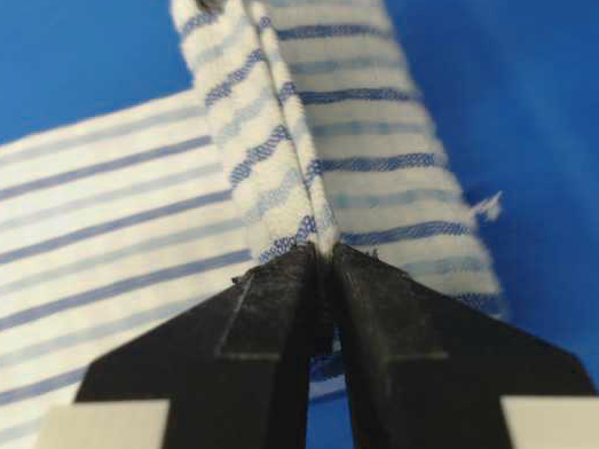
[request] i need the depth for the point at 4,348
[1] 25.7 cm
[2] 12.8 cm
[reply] [1] 25.7 cm
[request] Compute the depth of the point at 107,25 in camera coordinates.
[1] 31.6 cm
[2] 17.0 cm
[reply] [1] 31.6 cm
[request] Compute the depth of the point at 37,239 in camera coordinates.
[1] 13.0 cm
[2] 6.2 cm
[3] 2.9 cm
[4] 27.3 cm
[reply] [4] 27.3 cm
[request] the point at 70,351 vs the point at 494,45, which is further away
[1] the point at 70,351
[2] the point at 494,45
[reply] [2] the point at 494,45
